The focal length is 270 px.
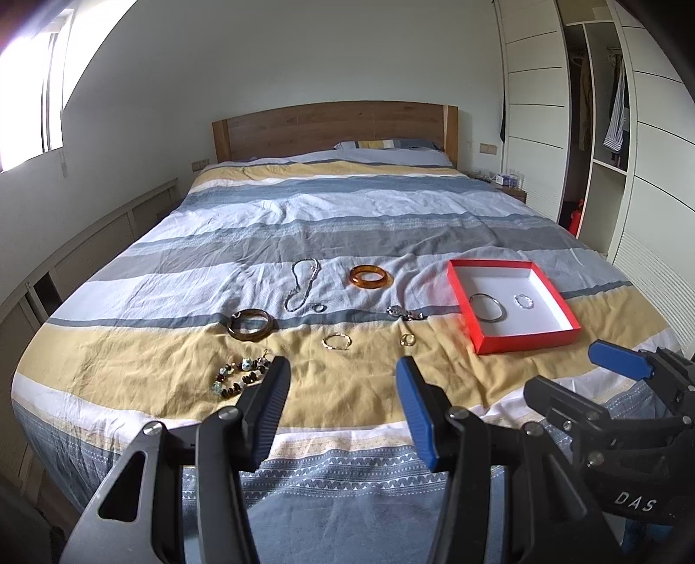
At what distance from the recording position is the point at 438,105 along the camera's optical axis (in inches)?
61.66

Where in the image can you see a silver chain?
(302, 284)

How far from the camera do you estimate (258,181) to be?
135.3 cm

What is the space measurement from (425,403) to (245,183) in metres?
1.542

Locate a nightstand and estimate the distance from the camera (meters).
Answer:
[508, 186], 1.689 meters

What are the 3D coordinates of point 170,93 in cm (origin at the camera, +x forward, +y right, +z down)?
(135.5, -140.3, -161.4)

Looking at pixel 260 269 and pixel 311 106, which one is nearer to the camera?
pixel 260 269

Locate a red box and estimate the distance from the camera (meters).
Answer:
(525, 343), 0.325 meters

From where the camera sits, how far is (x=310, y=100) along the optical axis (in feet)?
5.182

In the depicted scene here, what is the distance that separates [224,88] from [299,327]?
2096 millimetres

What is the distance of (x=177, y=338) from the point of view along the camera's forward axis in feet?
1.253

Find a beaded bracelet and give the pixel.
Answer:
(239, 377)

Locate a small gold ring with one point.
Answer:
[408, 339]

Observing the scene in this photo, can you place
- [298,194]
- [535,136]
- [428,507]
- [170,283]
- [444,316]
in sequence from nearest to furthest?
1. [428,507]
2. [444,316]
3. [170,283]
4. [298,194]
5. [535,136]

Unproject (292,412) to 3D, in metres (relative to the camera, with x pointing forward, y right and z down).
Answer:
(0.277, -0.058, 0.137)

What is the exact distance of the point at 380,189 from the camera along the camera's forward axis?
1062 mm

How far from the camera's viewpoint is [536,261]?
52.7 centimetres

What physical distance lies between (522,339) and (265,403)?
14.74 inches

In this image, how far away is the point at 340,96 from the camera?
1.579 meters

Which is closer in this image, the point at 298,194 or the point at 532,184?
the point at 298,194

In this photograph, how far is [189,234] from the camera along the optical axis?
0.793m

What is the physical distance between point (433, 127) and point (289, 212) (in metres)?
1.530

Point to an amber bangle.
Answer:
(369, 276)
